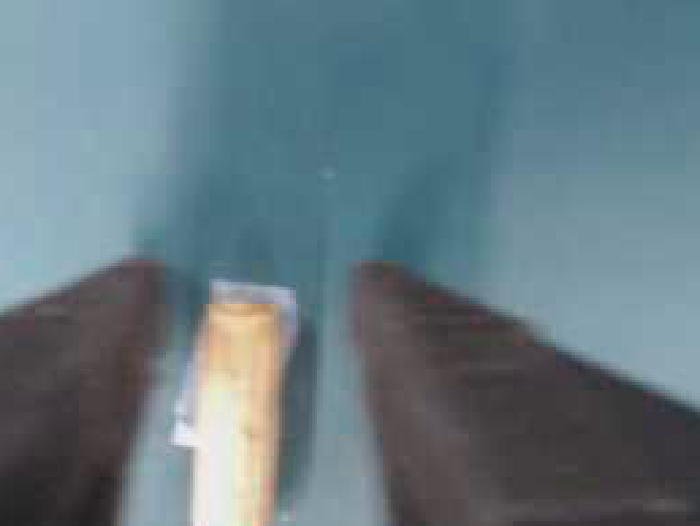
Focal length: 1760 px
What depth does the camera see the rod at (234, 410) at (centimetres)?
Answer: 17.8 cm
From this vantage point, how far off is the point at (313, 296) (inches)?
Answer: 7.2 in
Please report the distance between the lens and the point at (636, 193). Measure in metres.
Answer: 0.178 m
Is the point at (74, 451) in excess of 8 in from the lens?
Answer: no
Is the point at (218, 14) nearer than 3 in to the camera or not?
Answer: no
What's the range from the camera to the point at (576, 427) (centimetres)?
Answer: 10.7 cm
